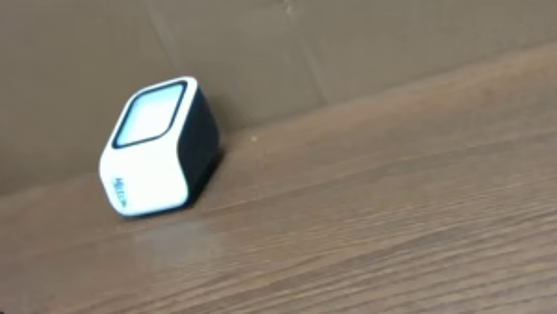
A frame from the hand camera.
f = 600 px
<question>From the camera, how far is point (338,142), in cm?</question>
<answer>56.9 centimeters</answer>
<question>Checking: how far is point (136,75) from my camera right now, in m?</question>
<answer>0.698 meters</answer>
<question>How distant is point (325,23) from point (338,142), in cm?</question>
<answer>13.1 centimeters</answer>
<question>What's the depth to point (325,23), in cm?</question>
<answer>61.2 centimeters</answer>
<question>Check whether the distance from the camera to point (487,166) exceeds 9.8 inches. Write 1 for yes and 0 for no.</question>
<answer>1</answer>
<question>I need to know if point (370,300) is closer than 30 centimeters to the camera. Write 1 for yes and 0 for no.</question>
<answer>0</answer>
